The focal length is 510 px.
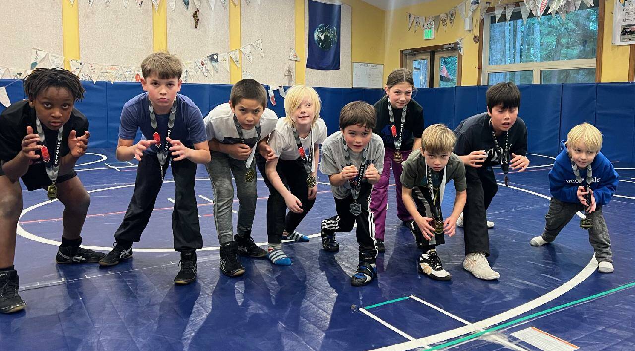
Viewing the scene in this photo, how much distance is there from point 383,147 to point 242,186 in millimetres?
939

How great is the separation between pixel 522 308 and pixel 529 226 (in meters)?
1.83

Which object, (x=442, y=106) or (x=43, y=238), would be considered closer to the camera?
(x=43, y=238)

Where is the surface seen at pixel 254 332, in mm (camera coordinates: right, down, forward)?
(-276, 692, 2262)

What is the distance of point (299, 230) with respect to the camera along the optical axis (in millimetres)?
4152

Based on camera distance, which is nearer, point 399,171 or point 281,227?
point 281,227

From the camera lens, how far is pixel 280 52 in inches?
505

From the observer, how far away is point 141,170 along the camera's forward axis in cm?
314

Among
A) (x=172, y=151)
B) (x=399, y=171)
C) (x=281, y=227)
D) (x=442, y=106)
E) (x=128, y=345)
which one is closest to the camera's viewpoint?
(x=128, y=345)

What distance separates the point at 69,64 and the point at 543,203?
29.8 ft

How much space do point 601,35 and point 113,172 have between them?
8825mm

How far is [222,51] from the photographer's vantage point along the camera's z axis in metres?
11.9

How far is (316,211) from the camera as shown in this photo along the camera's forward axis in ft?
15.8

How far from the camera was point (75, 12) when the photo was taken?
396 inches

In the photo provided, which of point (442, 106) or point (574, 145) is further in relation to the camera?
point (442, 106)

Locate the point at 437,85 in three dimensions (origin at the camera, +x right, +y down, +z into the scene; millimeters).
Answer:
(3146, -2358, 13492)

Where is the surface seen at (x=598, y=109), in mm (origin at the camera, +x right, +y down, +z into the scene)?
(5004, -1168, 9164)

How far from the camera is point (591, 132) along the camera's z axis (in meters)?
3.18

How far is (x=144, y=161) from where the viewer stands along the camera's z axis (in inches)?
122

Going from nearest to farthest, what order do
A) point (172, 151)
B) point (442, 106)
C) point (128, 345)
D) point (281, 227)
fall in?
1. point (128, 345)
2. point (172, 151)
3. point (281, 227)
4. point (442, 106)

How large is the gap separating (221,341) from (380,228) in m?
1.69

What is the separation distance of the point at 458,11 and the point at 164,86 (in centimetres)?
1079

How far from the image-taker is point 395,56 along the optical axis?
46.8 ft
